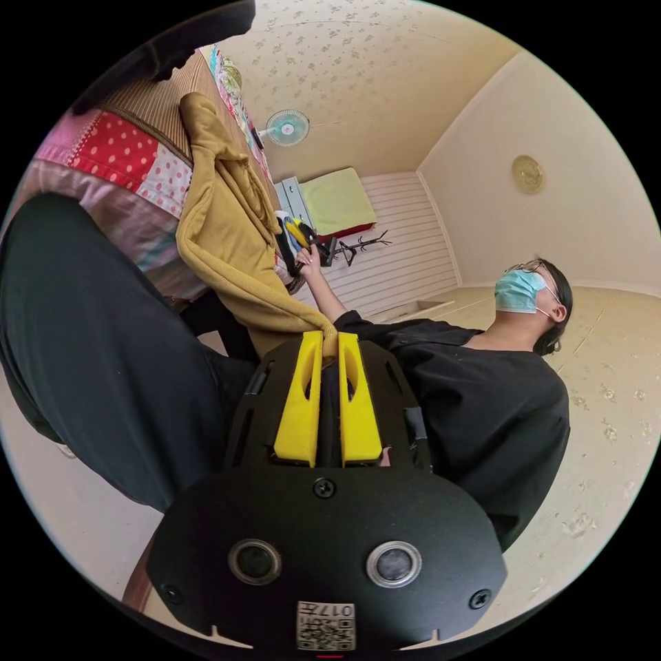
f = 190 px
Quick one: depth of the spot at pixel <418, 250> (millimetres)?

2930 millimetres

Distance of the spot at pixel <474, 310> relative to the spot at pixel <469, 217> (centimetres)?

181.6 centimetres

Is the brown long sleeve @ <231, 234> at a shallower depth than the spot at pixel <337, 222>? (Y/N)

Y

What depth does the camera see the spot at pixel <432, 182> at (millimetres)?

2453 millimetres

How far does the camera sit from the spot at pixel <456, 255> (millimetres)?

2860 millimetres

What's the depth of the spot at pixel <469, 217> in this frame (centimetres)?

214.2 centimetres

